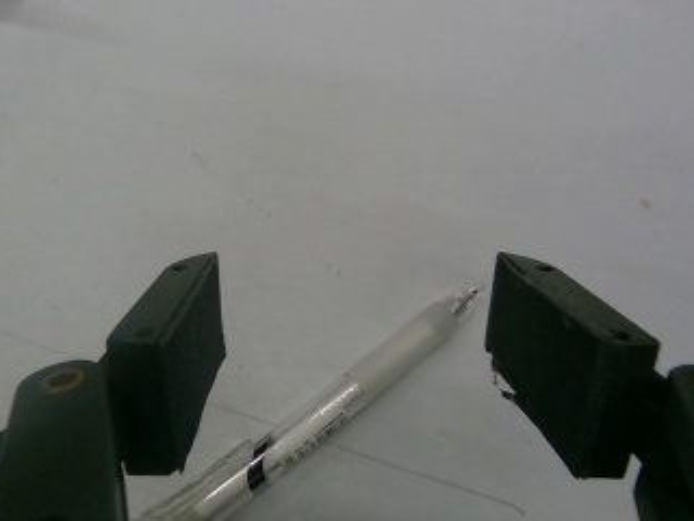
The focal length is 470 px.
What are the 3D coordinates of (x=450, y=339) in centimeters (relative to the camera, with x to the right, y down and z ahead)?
(3.5, 2.7, 16.3)

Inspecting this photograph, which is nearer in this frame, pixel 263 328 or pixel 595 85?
pixel 263 328

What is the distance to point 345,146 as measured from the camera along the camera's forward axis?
19.0 centimetres

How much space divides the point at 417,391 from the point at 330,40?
15.4 centimetres

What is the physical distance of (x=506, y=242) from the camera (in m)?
0.178

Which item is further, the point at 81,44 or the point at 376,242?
the point at 81,44

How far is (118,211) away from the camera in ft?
0.572

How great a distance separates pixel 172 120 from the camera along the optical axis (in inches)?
7.50

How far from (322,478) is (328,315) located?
0.052 metres

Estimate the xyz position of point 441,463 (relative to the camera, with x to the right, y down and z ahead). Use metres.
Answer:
(0.029, 0.063, 0.149)

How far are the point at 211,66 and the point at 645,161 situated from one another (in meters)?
0.183

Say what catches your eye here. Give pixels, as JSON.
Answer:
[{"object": "clear pen", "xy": [332, 413]}]

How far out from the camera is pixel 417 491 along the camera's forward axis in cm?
14.5

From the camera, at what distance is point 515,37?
0.214 m

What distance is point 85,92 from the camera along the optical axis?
0.636ft

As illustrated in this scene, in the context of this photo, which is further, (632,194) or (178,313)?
(632,194)

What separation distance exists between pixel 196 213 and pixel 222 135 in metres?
0.036

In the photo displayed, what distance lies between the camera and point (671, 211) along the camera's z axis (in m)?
0.186
